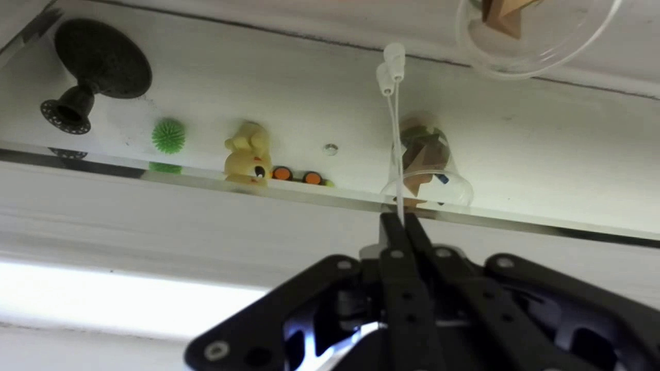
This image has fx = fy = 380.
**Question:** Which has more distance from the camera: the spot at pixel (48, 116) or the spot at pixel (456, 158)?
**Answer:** It would be the spot at pixel (456, 158).

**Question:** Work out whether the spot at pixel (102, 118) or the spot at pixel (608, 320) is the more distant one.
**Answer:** the spot at pixel (102, 118)

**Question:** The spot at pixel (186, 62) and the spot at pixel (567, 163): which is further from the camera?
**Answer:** The spot at pixel (567, 163) is the farther one.

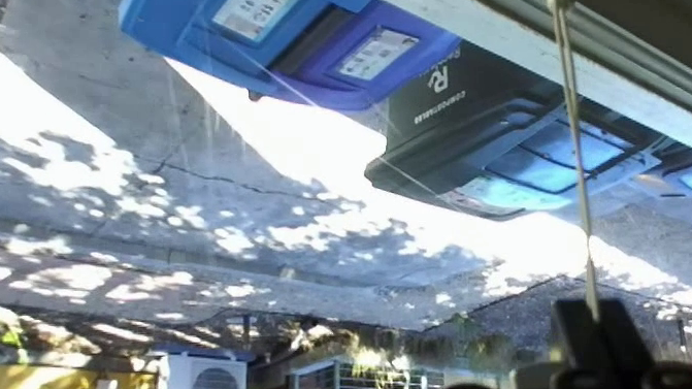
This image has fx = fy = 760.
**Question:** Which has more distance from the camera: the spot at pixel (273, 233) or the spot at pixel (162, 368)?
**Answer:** It would be the spot at pixel (162, 368).

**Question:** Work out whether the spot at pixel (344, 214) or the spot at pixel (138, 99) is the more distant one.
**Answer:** the spot at pixel (344, 214)

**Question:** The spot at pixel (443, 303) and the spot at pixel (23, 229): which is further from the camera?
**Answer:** The spot at pixel (443, 303) is the farther one.

